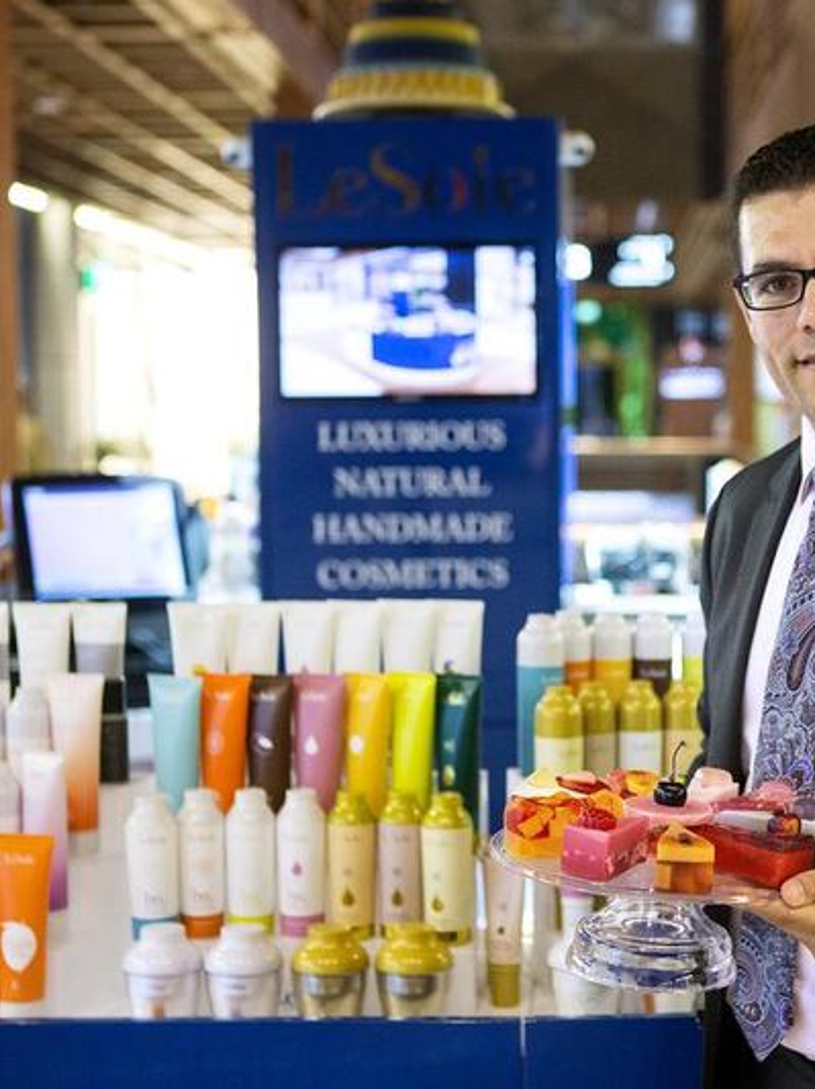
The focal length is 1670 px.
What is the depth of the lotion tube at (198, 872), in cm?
235.2
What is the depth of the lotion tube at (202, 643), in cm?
257.6
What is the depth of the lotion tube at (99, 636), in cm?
274.0
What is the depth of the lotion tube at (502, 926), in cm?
239.5
